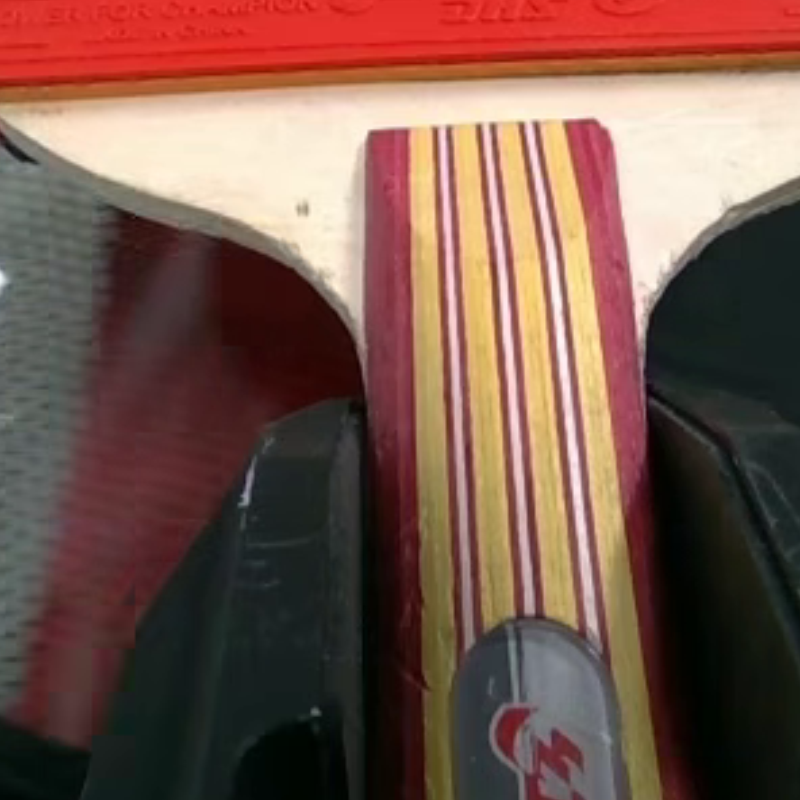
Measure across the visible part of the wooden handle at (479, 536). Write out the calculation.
Real size ~ 2.1 cm
Endpoints: (377, 539), (653, 532)
Size in the image = sqrt((653 - 377)**2 + (539 - 532)**2) = 276 px
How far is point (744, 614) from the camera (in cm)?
6.8
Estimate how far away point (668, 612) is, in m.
0.08
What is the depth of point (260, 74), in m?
0.11
